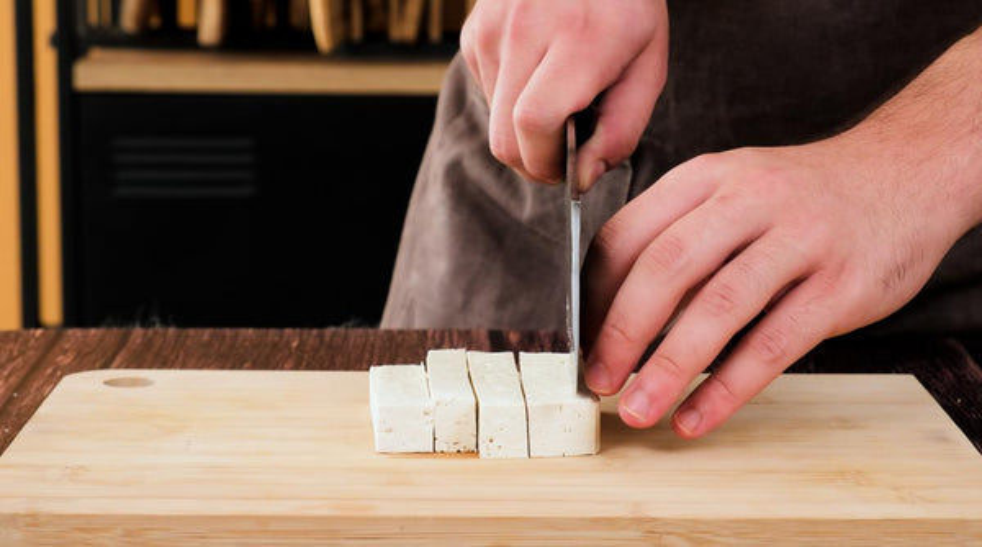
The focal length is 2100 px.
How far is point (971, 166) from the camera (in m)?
0.949
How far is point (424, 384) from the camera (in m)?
0.925
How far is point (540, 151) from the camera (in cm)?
96.0
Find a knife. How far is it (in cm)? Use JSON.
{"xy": [572, 241], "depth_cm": 88.2}
